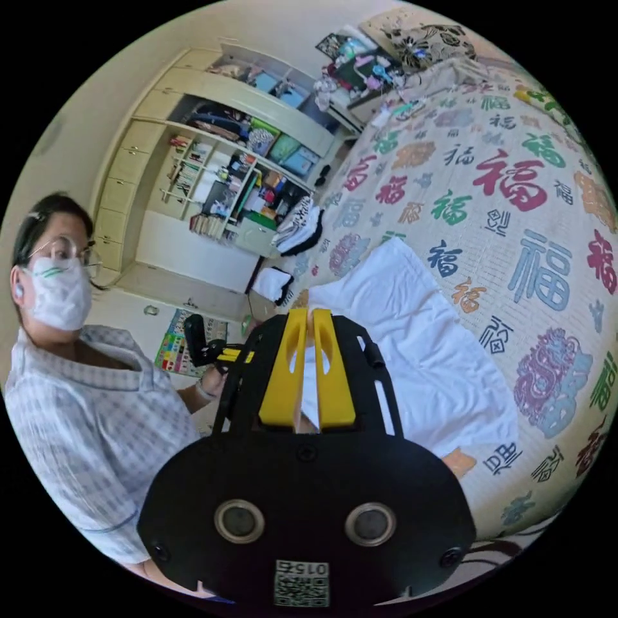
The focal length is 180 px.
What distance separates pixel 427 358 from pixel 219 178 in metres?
2.67

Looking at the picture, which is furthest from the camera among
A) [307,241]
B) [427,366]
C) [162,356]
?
[162,356]

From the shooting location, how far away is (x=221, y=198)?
184.3cm

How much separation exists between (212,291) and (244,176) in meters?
1.67

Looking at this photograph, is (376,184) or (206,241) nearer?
(376,184)

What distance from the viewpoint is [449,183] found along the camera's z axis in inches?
11.49

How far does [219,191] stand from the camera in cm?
180.8

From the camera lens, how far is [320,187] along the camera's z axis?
1.82m

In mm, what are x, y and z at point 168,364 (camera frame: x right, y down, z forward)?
(-1194, 431, 1214)

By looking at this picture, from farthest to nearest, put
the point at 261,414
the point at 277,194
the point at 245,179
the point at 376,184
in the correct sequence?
the point at 277,194
the point at 245,179
the point at 376,184
the point at 261,414

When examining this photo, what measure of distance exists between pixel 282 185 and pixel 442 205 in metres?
2.01

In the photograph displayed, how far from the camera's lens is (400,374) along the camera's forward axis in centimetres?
32.8

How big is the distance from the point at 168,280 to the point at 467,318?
116.07 inches

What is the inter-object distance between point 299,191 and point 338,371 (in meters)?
2.34

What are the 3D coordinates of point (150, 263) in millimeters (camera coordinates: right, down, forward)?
(-2419, -741, 2047)

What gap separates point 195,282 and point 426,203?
2929 mm

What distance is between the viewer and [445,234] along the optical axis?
0.30 m

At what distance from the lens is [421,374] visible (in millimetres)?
291

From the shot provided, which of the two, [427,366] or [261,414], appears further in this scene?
[427,366]

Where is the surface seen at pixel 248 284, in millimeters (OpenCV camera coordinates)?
(-1081, -491, 2991)

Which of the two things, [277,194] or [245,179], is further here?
[277,194]

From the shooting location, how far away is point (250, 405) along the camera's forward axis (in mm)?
62

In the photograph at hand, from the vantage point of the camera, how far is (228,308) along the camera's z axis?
7.879 ft
